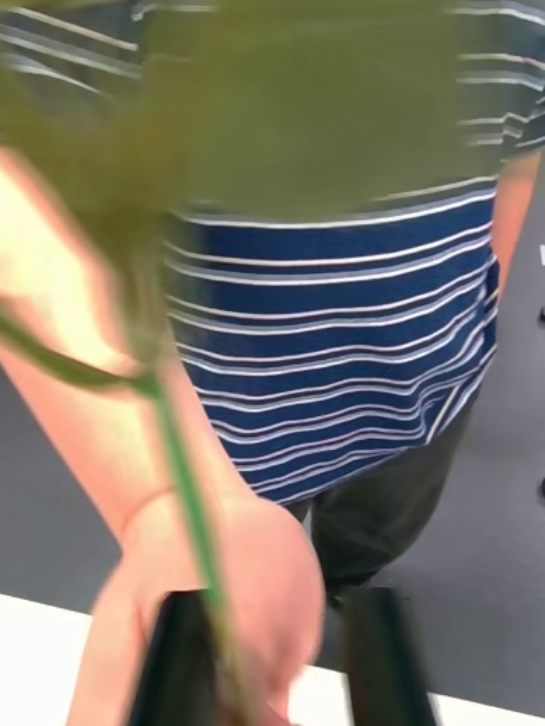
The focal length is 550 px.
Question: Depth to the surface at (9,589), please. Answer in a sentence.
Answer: It's about 1.30 m away.

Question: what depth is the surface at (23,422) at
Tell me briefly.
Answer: Close to 1.66 m.

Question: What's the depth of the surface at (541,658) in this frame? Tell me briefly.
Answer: Looks like 1.12 m.

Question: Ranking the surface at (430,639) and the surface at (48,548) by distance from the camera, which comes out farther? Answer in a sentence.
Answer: It's the surface at (48,548).

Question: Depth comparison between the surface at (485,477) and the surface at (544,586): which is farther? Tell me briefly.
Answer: The surface at (485,477), by depth.

